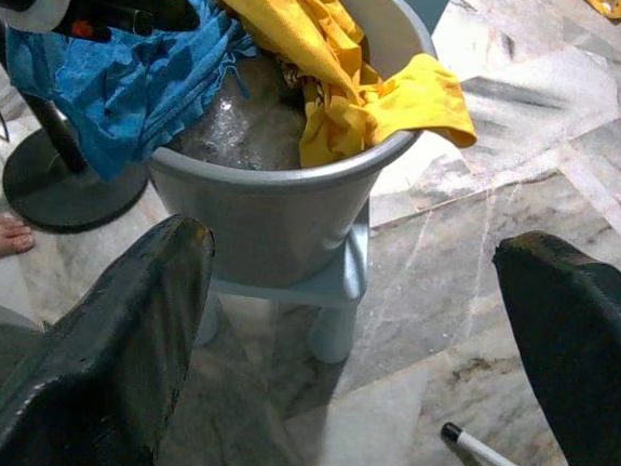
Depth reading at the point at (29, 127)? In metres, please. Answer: 1.078 metres.
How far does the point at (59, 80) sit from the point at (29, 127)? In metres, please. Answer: 0.912 metres.
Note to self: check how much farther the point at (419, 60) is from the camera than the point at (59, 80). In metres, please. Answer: 0.093 metres.
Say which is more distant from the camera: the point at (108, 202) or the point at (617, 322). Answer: The point at (108, 202).
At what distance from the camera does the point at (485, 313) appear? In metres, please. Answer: 0.950 metres.
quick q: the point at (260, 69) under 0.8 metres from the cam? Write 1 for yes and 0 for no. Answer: 1
